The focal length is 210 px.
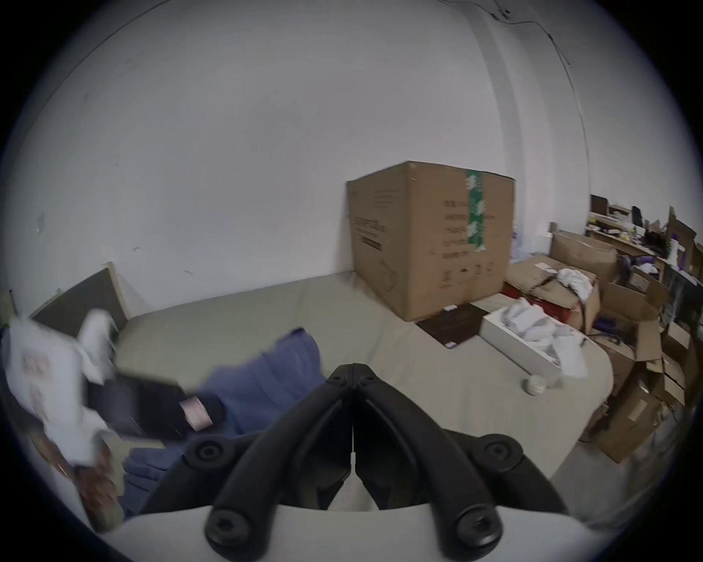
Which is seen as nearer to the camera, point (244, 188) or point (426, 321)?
point (426, 321)

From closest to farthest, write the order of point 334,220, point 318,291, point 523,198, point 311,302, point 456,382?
point 456,382 → point 311,302 → point 318,291 → point 334,220 → point 523,198

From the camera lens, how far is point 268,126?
795 mm

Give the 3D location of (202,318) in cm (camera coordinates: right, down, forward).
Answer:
(-65.9, 16.4, 75.8)

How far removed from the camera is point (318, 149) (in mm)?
916

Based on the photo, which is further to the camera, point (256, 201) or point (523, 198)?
point (523, 198)

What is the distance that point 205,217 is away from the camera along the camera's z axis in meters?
0.86

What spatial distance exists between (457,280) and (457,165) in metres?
0.97

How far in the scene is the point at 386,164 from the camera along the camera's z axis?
3.384ft

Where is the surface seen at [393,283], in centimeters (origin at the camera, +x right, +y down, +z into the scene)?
(14.4, 0.8, 69.7)

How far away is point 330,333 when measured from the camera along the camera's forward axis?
0.62 metres

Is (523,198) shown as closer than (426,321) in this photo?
No

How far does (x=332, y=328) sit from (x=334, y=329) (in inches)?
0.51

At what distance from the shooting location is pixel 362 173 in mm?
1022

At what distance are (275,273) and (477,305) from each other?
0.97 metres

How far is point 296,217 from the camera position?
1.01 meters

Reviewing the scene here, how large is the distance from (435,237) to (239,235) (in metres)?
0.91

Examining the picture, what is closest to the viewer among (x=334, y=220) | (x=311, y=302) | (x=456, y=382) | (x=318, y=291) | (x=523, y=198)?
(x=456, y=382)

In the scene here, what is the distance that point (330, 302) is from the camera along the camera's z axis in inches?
32.32

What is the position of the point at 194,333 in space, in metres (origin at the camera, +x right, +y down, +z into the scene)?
(-0.610, 0.204, 0.643)

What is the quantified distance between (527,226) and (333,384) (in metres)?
2.23

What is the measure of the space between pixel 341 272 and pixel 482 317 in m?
0.77

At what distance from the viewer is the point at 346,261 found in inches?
46.05
